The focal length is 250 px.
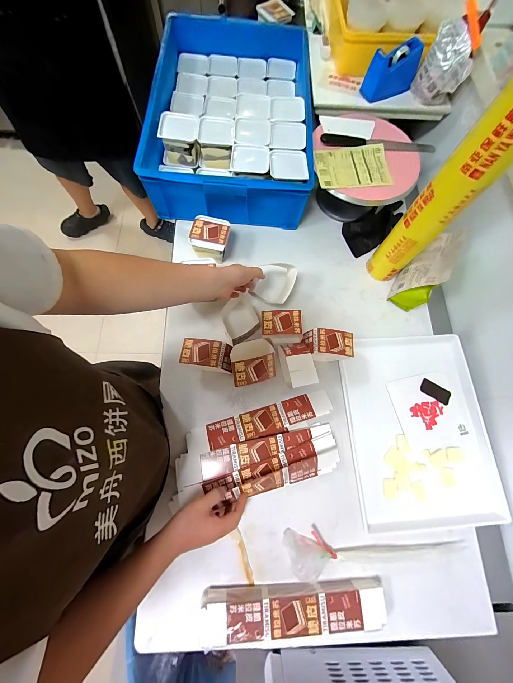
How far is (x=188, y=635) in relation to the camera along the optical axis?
459 millimetres

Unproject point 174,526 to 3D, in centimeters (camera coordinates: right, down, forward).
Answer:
(-13.5, 30.6, 40.9)

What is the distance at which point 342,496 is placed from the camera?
55.2 cm

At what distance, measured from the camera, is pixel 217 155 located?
0.657 meters

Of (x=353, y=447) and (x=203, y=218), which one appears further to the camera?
(x=203, y=218)

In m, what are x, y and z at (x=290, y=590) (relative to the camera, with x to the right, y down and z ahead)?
(0.066, 0.485, 0.482)

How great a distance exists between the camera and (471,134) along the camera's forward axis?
1.273ft

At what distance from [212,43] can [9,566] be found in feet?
4.184

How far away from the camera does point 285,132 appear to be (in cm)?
67.6

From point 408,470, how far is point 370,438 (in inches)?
4.15

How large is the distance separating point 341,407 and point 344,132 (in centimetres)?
71.4

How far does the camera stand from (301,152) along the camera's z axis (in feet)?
2.054

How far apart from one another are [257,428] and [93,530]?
35.1 cm

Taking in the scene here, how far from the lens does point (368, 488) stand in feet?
1.818

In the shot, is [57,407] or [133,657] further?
[133,657]

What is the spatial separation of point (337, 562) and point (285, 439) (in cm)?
25.8

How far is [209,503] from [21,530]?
298mm

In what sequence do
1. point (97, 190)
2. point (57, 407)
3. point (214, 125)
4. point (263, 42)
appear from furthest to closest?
point (97, 190) > point (263, 42) > point (214, 125) > point (57, 407)

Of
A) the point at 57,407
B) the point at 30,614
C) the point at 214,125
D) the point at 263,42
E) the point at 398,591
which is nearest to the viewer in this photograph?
the point at 30,614

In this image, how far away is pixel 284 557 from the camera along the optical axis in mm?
508

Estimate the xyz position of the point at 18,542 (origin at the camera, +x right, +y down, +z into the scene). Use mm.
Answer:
(-188, 159, 195)

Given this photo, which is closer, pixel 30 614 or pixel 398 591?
pixel 30 614

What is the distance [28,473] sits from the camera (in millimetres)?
218
